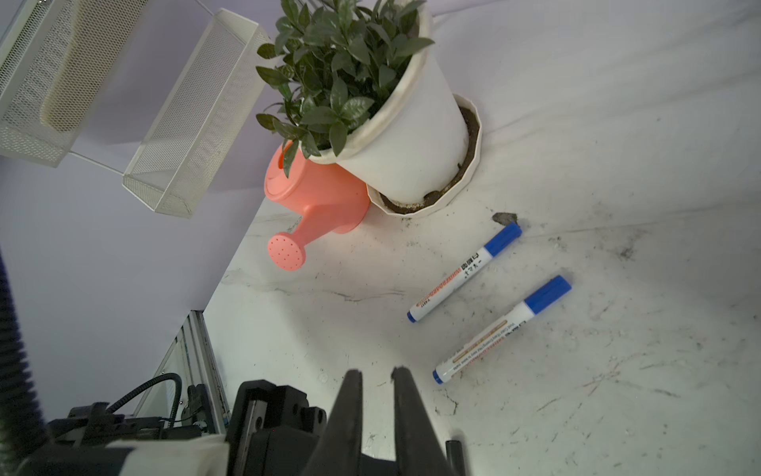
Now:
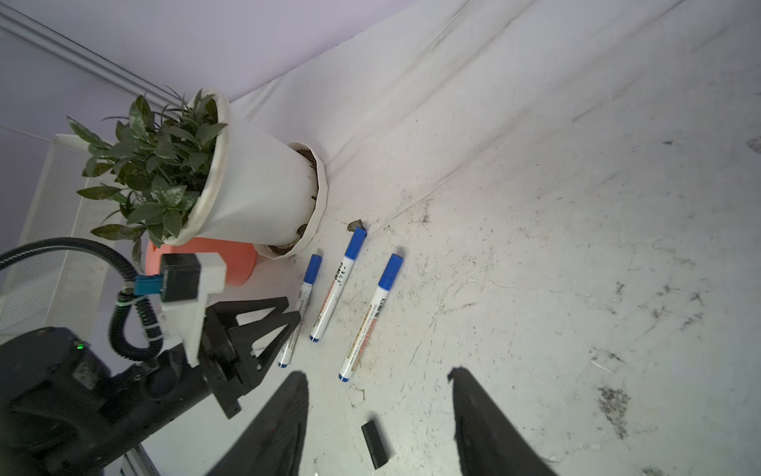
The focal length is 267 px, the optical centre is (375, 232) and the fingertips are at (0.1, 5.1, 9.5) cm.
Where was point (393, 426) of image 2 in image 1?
[485, 463]
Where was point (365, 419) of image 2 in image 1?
[448, 433]
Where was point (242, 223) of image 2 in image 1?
[385, 165]
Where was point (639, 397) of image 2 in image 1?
out of view
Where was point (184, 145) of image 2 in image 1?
[375, 52]
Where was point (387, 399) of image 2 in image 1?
[487, 431]
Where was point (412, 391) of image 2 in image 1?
[529, 443]
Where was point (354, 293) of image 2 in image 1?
[479, 294]
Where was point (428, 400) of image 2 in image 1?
[550, 468]
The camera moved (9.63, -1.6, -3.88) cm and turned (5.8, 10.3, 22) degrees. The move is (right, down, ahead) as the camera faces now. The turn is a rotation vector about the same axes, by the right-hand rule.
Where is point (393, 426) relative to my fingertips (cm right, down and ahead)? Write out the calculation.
Same point in image 1: (485, 463)
Lens distortion: small
Without the rotation = (485, 463) rotated by (-5.8, -10.3, -22) degrees = (521, 440)
Disparity in x = 521 - 393 = 128 px
Pixels from centre = 521 - 375 = 146 px
Depth = (focal length * move right - pixels from centre * move ahead) / disparity = (267 * 9.63 - 146 * (-3.88)) / 128 = (2571.21 - (-566.48)) / 128 = 3137.69 / 128 = 24.5 cm
Right of the camera ~ 1.6 cm
Down from the camera ~ 16.6 cm
Offset = (right, down, depth) - fingertips = (1.6, 16.6, 24.5) - (0.1, 5.1, 9.5) = (1.5, 11.5, 15.0) cm
Between the fingers? no
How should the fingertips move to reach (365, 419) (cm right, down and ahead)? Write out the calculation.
Same point in image 1: (448, 433)
Lens distortion: small
Without the rotation = (448, 433) rotated by (-5.8, -10.3, -22) degrees = (478, 429)
Disparity in x = 478 - 365 = 113 px
Pixels from centre = 478 - 375 = 103 px
Depth = (focal length * move right - pixels from centre * move ahead) / disparity = (267 * 9.63 - 103 * (-3.88)) / 113 = (2571.21 - (-399.64)) / 113 = 2970.85 / 113 = 26.3 cm
Right of the camera ~ -1.0 cm
Down from the camera ~ 17.2 cm
Offset = (right, down, depth) - fingertips = (-1.0, 17.2, 26.3) - (0.1, 5.1, 9.5) = (-1.1, 12.1, 16.8) cm
Between the fingers? no
